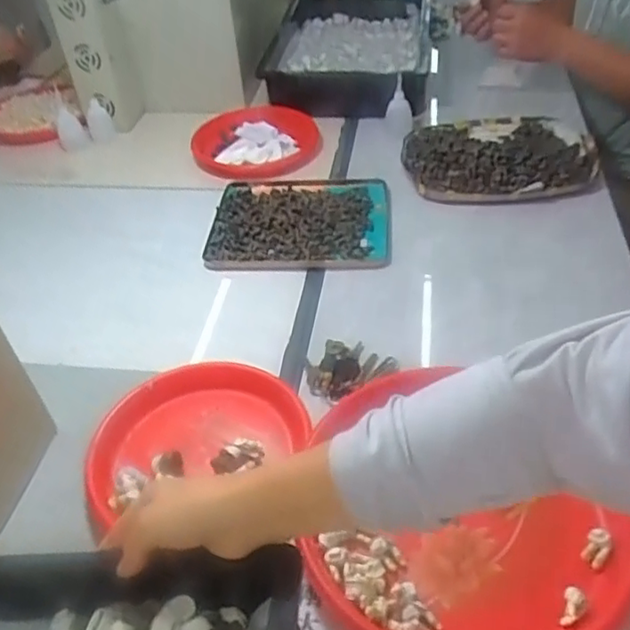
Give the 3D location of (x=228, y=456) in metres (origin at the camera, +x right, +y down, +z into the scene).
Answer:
(-0.086, 0.140, 0.617)

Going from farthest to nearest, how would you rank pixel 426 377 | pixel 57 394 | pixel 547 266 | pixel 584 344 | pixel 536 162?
pixel 536 162 → pixel 547 266 → pixel 57 394 → pixel 426 377 → pixel 584 344

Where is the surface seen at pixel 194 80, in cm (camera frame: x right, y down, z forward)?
(-26.1, -50.8, 135.0)

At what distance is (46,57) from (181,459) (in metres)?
0.95

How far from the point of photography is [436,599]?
51.9 cm

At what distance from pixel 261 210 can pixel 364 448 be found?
0.67 meters

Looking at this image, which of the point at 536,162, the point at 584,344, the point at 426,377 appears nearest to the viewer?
the point at 584,344

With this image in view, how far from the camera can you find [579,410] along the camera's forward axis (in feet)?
1.06

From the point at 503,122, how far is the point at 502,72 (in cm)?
13.3

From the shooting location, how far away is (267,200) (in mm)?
1013

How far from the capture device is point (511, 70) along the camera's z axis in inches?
46.63

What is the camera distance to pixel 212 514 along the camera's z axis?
39.4 cm

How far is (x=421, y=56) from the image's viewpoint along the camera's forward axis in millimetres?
1364

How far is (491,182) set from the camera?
0.97m

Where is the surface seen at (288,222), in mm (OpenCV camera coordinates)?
(-40, -139, 941)

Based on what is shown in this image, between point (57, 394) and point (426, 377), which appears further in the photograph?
point (57, 394)

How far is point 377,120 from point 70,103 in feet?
2.01

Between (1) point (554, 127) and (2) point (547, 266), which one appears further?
(1) point (554, 127)

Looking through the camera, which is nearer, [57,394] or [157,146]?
[57,394]

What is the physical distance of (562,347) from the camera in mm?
339

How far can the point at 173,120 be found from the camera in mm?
1148

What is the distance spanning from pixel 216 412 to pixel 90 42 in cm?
83.6

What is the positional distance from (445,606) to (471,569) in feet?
0.13
